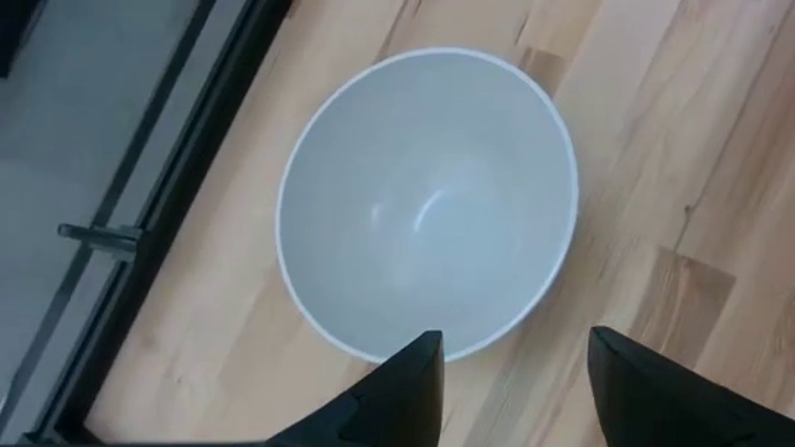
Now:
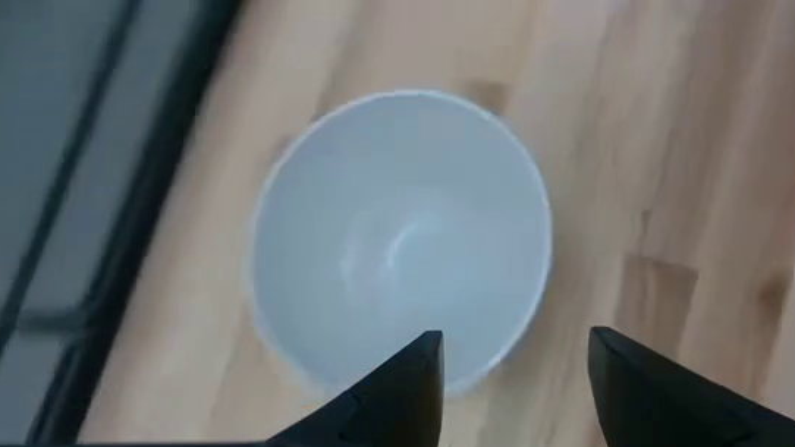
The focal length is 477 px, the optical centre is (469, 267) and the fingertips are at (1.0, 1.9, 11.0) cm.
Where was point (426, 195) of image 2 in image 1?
[461, 162]
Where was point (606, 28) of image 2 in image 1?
[672, 19]
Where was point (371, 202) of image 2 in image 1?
[406, 162]
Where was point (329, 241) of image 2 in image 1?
[358, 194]
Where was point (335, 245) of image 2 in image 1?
[364, 200]
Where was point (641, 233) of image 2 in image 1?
[680, 229]
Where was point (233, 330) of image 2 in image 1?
[265, 269]
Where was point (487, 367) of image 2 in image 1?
[489, 340]
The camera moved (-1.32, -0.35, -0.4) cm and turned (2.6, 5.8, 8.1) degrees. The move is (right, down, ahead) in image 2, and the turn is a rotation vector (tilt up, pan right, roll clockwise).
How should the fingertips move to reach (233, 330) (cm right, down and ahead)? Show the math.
In image 1: (265, 269)
Lens distortion: small
With the camera's turn undone = (265, 269) rotated by (-2.6, -5.8, -8.1) degrees = (209, 325)
Parallax in x = 209 − 233 = -24 px
Pixels from centre = 209 − 469 = -260 px
Depth = (focal length × move right − pixels from centre × move ahead) / parallax = (477 × (-1.32) − (-260) × (-0.4)) / (-24) = (-629.64 − 104) / (-24) = -733.64 / (-24) = 30.6 cm
Right of the camera = (x − centre x) × depth / focal length = (233 − 469) × 30.6 / 477 = -15.1 cm
Down from the camera = (y − centre y) × depth / focal length = (330 − 267) × 30.6 / 477 = 4.0 cm
From the fingertips = (right, down, depth) − fingertips = (-15.1, 4.0, 30.6) − (1.0, 1.9, 11.0) = (-16.1, 2.1, 19.6) cm
If I closed now, would that point be between the fingertips? no
